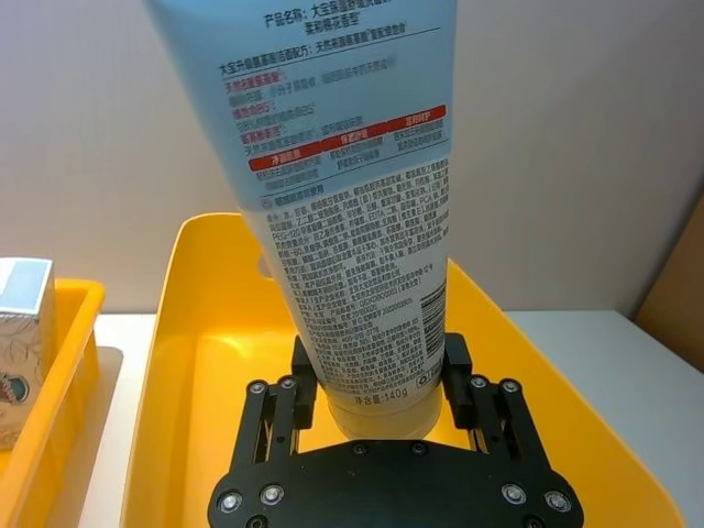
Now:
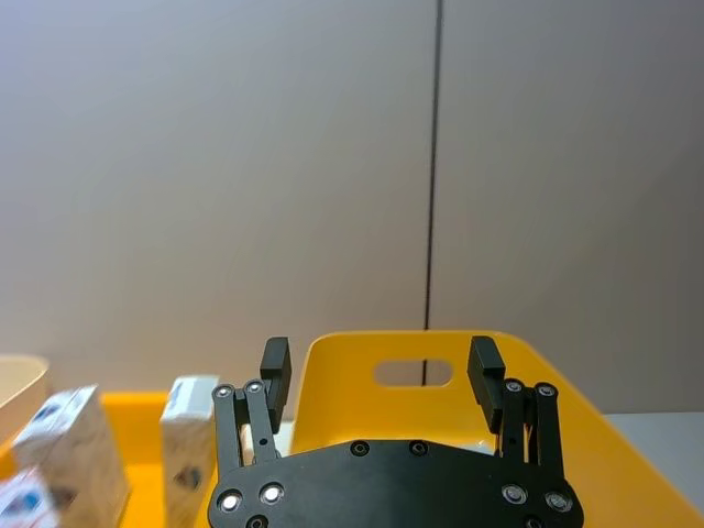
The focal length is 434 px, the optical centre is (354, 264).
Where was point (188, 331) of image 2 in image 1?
[5, 198]
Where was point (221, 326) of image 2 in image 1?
[57, 194]
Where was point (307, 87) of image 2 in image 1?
out of view
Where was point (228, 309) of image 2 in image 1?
[65, 172]
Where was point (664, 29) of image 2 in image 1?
out of view
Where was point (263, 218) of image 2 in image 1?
[115, 47]
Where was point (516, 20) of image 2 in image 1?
out of view
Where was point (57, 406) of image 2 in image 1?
out of view
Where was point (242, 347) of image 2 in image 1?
[89, 223]
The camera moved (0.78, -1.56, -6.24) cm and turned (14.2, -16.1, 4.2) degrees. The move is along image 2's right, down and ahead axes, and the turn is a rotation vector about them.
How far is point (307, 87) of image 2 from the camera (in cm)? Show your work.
Match in image 1: out of view, so can't triangulate
Depth by eye ~ 40.1 cm
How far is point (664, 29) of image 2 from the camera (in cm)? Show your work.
Match in image 1: out of view, so can't triangulate
Depth by eye ~ 39.6 cm
